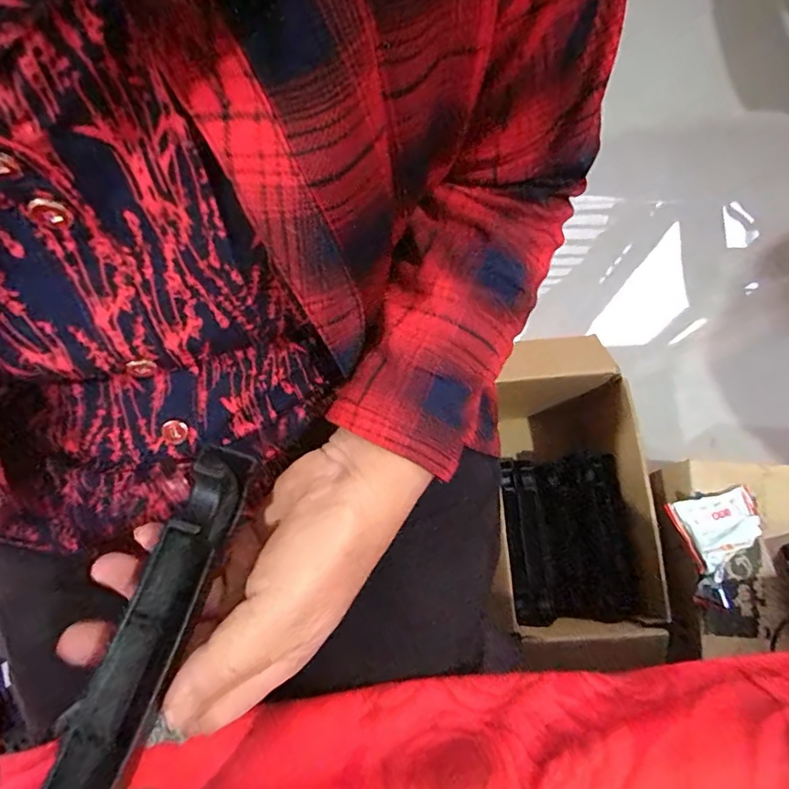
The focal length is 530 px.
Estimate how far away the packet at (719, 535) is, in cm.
62.3
